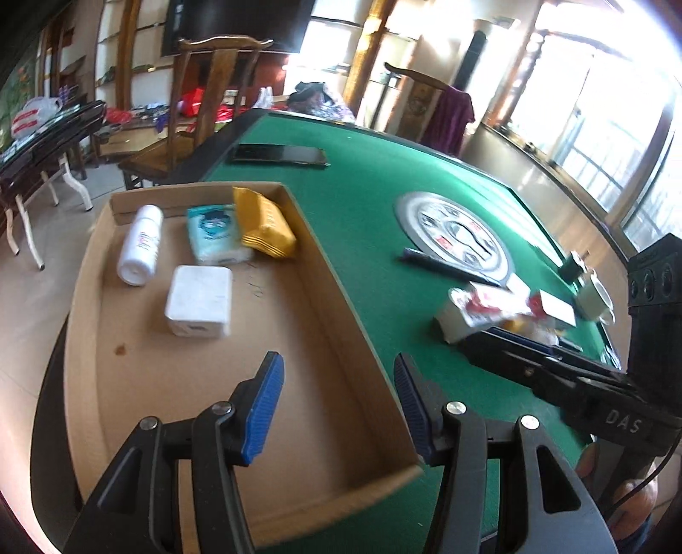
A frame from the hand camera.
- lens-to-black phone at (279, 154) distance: 0.386 m
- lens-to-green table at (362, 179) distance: 0.410 m
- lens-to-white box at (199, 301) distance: 0.162 m
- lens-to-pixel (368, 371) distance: 0.169 m
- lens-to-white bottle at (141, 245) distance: 0.162 m
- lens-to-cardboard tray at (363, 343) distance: 0.173 m
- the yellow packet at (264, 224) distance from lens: 0.204 m
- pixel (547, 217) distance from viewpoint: 1.125 m
